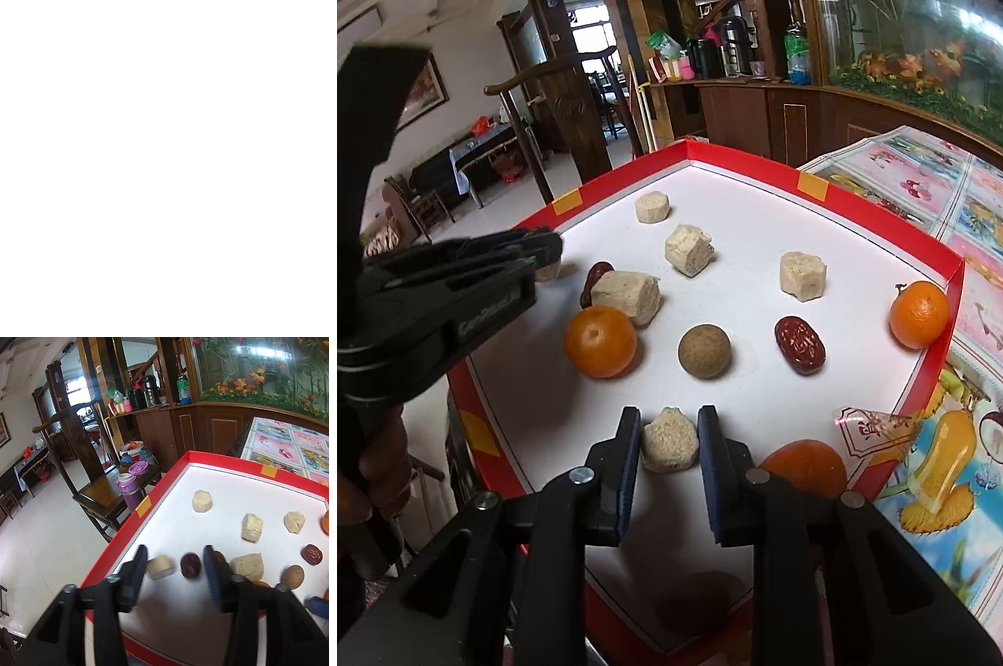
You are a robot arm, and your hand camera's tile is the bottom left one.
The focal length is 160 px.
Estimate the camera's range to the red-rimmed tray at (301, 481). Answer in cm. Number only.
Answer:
16.1
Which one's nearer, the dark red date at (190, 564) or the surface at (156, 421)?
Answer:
dark red date at (190, 564)
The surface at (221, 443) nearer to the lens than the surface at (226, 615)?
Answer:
no
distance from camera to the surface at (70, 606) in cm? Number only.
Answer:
5.0
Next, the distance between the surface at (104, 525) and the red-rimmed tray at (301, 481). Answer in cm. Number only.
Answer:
114.6
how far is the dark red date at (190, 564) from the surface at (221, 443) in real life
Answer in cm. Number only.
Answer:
137.9
